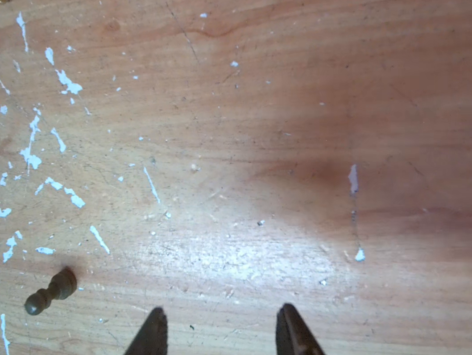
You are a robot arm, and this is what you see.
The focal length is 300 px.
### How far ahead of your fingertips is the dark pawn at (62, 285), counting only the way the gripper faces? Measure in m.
roughly 0.070m

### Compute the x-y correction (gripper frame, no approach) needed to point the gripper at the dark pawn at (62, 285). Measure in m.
left 0.103m; down 0.066m

